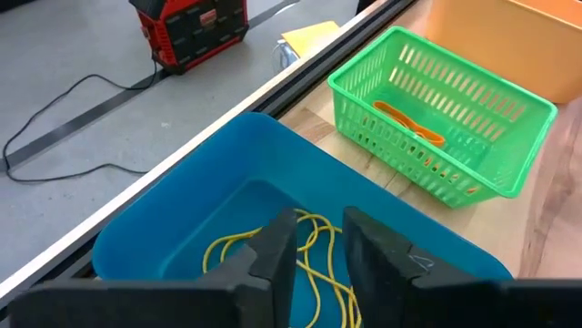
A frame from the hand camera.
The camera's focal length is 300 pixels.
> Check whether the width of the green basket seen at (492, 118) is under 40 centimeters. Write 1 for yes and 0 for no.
1
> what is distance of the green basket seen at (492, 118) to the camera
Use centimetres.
26.2 centimeters
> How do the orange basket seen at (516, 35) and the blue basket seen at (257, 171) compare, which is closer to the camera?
The blue basket
